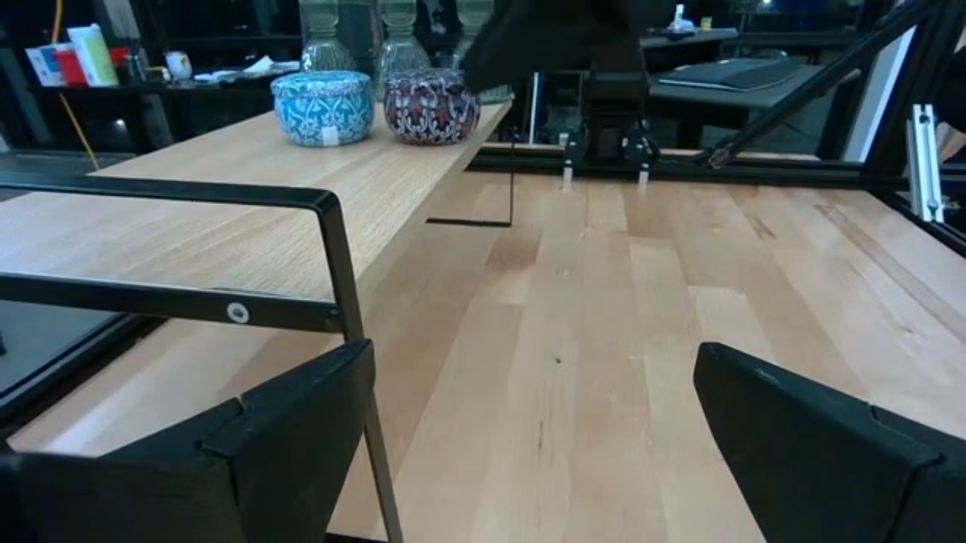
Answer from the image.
Query: Where is the blue patterned candle stick holder at <323, 98> relative to my fingertips, in my own frame?
Result: left: 4.7 inches, up: 2.2 inches, forward: 9.6 inches
